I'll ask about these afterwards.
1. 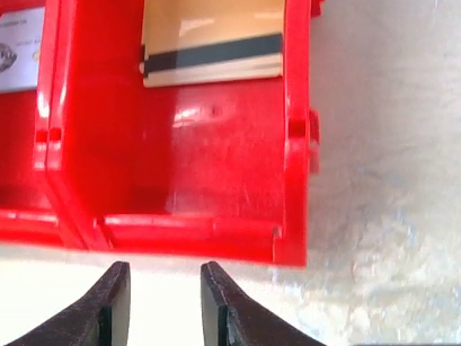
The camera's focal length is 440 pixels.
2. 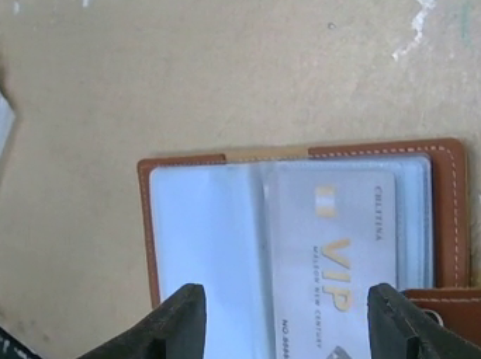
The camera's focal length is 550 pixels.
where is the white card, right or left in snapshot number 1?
left

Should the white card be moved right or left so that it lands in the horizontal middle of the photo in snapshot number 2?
left

